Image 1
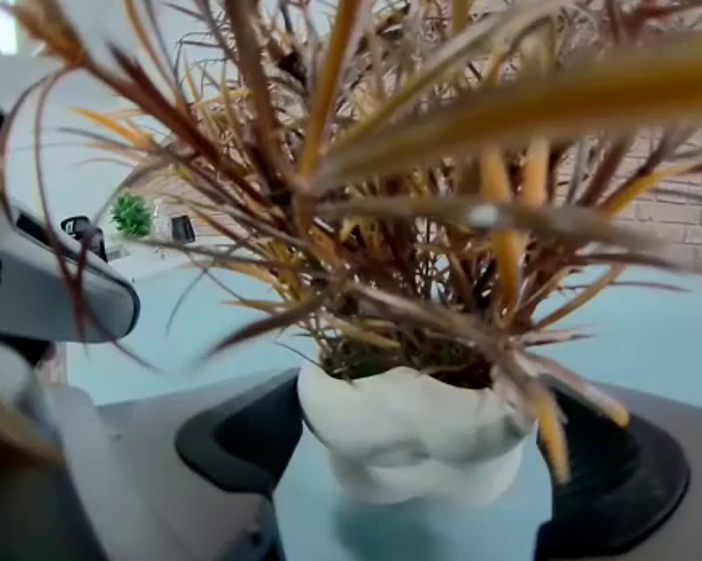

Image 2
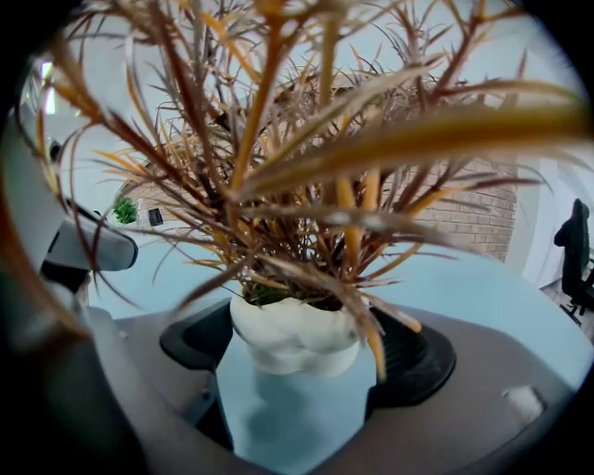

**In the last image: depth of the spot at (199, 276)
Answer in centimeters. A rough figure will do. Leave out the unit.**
22

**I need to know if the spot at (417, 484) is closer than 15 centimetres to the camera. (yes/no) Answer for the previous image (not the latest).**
Yes

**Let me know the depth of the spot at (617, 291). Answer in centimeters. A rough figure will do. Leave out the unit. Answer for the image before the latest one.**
19

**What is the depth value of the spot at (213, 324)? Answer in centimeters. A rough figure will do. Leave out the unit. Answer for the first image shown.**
30

